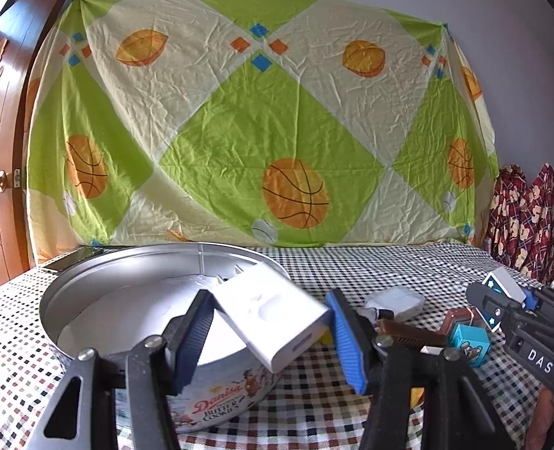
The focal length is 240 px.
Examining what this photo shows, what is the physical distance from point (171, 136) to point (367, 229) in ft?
1.697

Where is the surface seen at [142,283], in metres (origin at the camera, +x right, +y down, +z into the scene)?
(-0.202, 0.088, 0.316)

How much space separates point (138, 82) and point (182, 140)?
0.652 ft

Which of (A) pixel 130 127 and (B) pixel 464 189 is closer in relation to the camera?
(A) pixel 130 127

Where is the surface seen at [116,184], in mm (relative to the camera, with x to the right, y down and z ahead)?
(-372, -99, 470)

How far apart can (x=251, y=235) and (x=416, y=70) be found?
681 millimetres

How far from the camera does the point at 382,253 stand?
0.550 m

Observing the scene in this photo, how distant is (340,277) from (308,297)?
324 mm

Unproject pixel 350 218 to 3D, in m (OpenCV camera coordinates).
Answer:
(0.180, -0.016, 0.569)

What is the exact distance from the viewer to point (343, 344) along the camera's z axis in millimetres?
87

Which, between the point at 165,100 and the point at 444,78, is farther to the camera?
the point at 444,78

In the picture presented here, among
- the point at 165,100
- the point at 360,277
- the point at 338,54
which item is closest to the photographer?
the point at 360,277

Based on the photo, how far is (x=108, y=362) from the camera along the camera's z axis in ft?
0.202

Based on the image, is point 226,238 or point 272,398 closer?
point 272,398

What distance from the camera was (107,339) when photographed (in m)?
0.181

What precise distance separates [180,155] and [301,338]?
0.487 m

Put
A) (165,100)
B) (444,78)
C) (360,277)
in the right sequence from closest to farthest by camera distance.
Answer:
(360,277) → (165,100) → (444,78)

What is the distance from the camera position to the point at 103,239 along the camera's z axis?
0.474m

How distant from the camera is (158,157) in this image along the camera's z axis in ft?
1.570

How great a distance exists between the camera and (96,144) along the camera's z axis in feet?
1.419

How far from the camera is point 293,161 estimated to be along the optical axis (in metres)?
0.516

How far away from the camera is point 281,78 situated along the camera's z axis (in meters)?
0.474

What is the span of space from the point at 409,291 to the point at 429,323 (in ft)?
0.186
